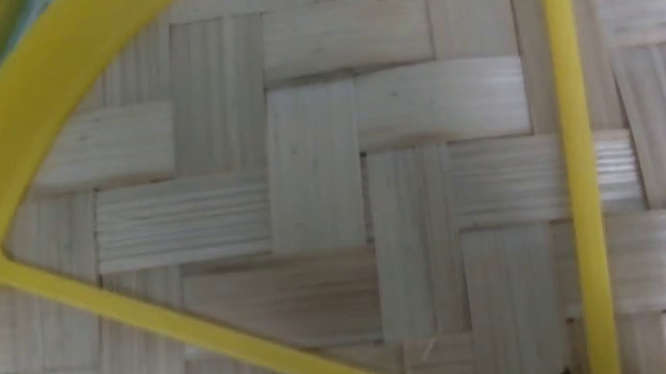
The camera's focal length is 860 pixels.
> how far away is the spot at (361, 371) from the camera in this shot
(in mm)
roughly 134 mm
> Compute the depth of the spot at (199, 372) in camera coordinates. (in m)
roughly 0.136 m
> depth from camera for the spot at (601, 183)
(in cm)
roughly 14.1 cm
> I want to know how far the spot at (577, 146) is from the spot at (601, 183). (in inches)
roughly 0.3 in
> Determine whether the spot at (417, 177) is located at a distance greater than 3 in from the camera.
yep
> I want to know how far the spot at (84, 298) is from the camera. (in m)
roughly 0.141 m
